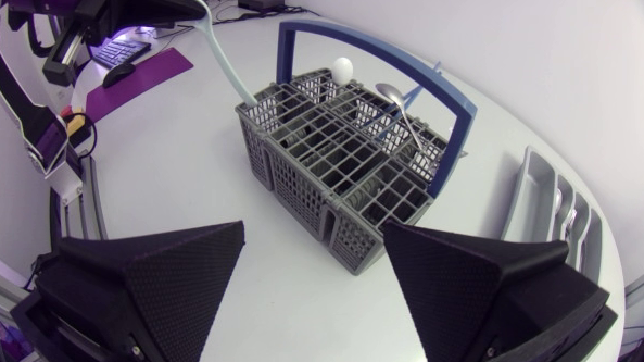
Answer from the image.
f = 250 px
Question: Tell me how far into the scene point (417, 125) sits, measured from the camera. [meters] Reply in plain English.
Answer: The depth of point (417, 125) is 0.258 m.

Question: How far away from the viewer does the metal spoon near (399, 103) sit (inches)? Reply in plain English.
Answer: Relative to the camera, the metal spoon near (399, 103) sits at a depth of 9.7 in.

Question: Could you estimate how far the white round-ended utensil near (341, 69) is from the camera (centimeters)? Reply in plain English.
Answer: The white round-ended utensil near (341, 69) lies at roughly 28.2 cm from the camera.

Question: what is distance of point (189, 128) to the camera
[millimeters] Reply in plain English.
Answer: In this image, the depth of point (189, 128) is roughly 403 mm.

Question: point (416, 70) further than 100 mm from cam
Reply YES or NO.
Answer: YES

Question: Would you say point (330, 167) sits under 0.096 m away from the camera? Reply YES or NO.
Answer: NO

